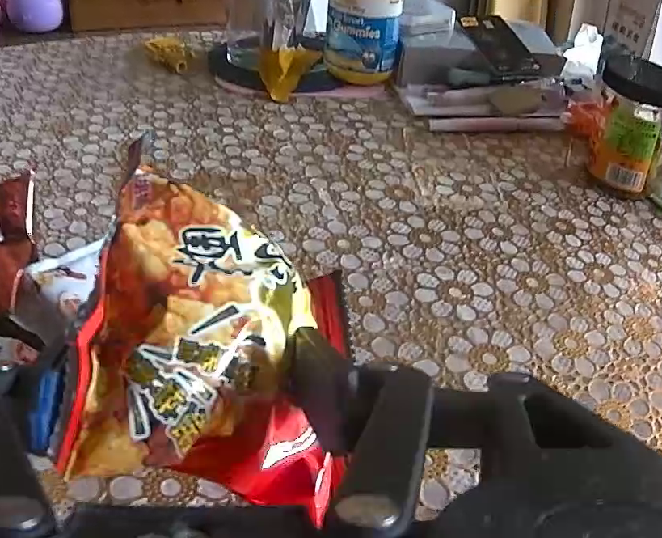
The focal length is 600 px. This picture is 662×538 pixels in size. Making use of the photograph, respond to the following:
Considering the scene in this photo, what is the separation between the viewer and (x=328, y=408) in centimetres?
10.7

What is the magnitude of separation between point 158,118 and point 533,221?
272 millimetres

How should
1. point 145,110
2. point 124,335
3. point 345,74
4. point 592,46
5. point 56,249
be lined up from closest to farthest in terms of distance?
point 124,335 < point 56,249 < point 145,110 < point 345,74 < point 592,46

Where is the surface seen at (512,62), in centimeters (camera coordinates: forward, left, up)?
(47.7, -16.0, 16.7)

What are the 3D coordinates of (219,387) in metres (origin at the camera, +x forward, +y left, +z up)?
(0.118, 0.022, -0.024)

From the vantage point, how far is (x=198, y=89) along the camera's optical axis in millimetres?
459

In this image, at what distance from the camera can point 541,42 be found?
50.4cm

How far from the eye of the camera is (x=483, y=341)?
0.921 ft

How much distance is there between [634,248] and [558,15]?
1.31 meters

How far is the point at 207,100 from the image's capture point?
44.7 cm

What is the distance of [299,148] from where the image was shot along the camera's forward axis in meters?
0.40

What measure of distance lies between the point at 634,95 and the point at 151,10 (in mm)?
1391

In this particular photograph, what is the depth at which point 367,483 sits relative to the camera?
0.218ft

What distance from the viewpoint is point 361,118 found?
446mm

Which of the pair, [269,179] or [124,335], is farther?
[269,179]

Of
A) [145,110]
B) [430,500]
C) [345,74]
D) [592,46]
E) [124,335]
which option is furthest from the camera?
[592,46]

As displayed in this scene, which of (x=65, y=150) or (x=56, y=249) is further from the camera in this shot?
(x=65, y=150)

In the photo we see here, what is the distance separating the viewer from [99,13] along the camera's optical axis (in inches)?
55.07

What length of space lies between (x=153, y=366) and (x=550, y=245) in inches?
11.28

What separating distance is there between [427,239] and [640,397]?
14.8 cm

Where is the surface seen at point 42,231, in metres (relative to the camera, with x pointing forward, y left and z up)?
(0.303, 0.157, 0.019)

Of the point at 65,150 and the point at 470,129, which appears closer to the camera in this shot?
the point at 65,150

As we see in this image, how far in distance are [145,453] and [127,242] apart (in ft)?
0.15
